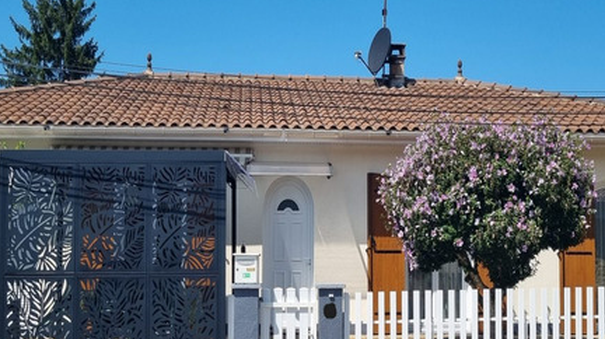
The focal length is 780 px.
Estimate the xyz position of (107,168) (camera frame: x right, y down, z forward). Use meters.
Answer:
(-1.91, -0.01, 7.74)

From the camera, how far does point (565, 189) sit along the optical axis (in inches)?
333

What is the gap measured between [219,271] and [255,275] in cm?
48

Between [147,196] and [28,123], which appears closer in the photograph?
[147,196]

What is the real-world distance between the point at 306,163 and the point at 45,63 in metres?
27.4

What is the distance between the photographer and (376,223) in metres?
11.7

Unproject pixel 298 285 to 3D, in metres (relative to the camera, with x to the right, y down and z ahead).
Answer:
(-0.05, 1.74, 11.87)

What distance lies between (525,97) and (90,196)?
9.03 m

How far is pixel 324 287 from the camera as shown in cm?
746

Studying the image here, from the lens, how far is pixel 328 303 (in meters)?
7.50

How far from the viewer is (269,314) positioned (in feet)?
24.8

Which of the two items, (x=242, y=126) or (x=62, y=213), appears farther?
(x=242, y=126)

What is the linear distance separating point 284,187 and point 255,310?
4624 millimetres

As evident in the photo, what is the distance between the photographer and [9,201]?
7.62 meters

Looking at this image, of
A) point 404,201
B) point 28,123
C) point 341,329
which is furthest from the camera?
point 28,123

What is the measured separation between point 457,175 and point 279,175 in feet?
12.0

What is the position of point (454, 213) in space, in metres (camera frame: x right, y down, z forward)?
(1.66, 0.48, 8.49)

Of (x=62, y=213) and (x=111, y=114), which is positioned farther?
(x=111, y=114)

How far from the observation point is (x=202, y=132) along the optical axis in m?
11.2

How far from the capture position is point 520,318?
7.71 meters

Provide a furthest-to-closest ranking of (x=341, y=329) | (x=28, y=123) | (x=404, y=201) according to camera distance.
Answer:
1. (x=28, y=123)
2. (x=404, y=201)
3. (x=341, y=329)

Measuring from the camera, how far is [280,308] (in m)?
7.59

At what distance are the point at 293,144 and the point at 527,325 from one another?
15.7 ft
